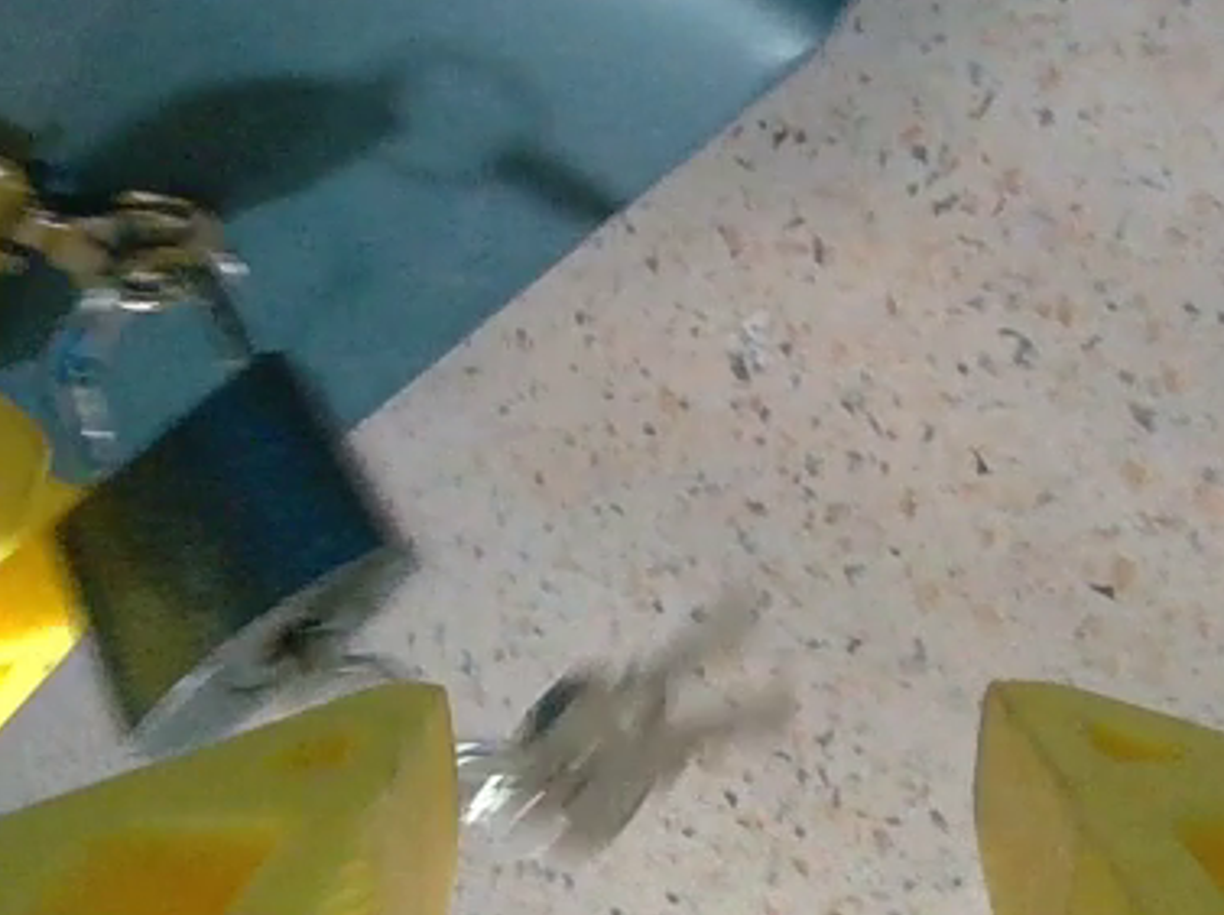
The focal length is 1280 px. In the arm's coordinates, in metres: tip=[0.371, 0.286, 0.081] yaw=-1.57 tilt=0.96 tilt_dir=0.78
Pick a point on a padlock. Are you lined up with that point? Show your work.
Padlock: pixel (248, 601)
Spot straight below the gripper: (1156, 654)
Gap right in the picture ≈ -0.046 m
Gap up in the picture ≈ 0.009 m
Picture right, in the arm's axes = (cos(yaw), sin(yaw)) = (cos(-1.57), sin(-1.57)) = (0.001, -1.000)
Picture up, in the arm's axes = (-sin(yaw), cos(yaw)) = (1.000, 0.001)
Move = gap right · picture right + gap up · picture up = -0.046 · (0.001, -1.000) + 0.009 · (1.000, 0.001) = (0.009, 0.046) m
New position = tip + move = (0.371, 0.286) + (0.009, 0.046) = (0.380, 0.332) m
Length of the move = √(0.009² + 0.046²) = 0.047 m
Lined up (within 0.02 m)? 0.047 ≥ 0.02, so no
